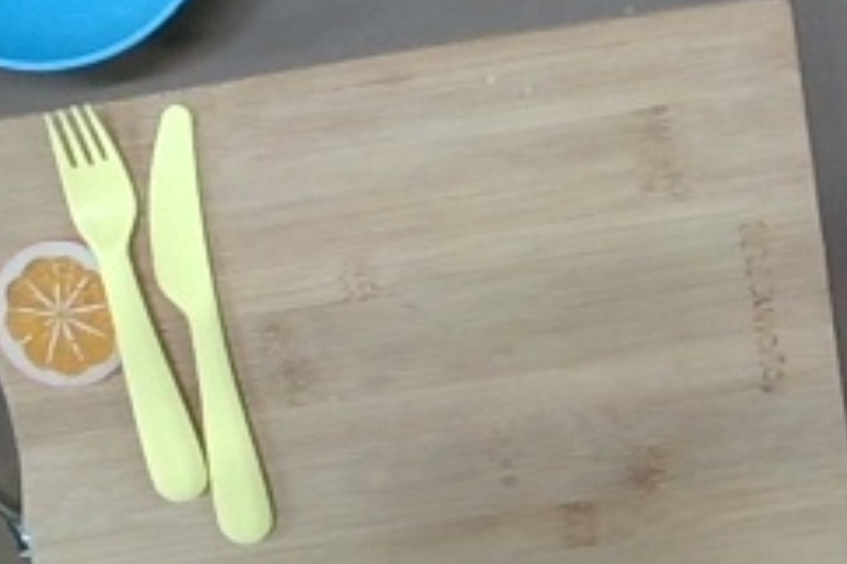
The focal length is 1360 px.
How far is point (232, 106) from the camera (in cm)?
51.4
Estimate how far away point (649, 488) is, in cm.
53.5
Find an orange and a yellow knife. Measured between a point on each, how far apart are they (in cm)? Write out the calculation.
Orange: pixel (54, 320), depth ≈ 52.1 cm
Yellow knife: pixel (176, 204), depth ≈ 51.6 cm
Offset in the image plane ≈ 6.6 cm
Depth offset = 52.1 - 51.6 = 0.5 cm
Distance = sqrt(offset in the image plane^2 + depth offset^2) = sqrt(6.6^2 + 0.5^2) = 6.6 cm
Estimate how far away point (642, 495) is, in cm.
53.5
